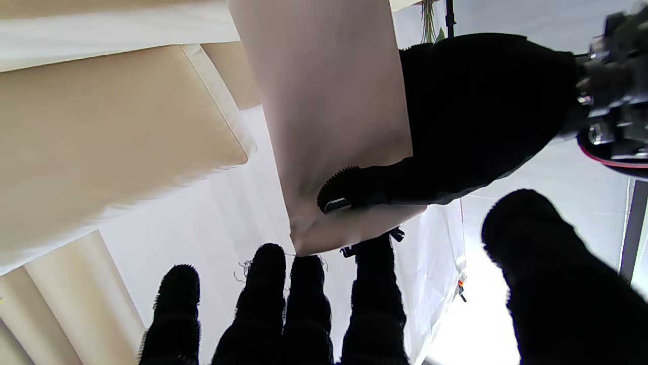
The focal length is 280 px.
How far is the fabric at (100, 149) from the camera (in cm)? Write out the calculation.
Actual size ≈ 20.2 cm
Edge pixels: (61, 63), (128, 209)
Size in pixels = √((128 − 61)² + (209 − 63)²) = 161 px
Distance = focal length × actual size ÷ size in pixels = 280 × 20.2 ÷ 161 = 35.1 cm
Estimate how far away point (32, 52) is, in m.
0.312
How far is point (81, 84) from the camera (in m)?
0.354
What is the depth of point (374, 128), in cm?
15.9
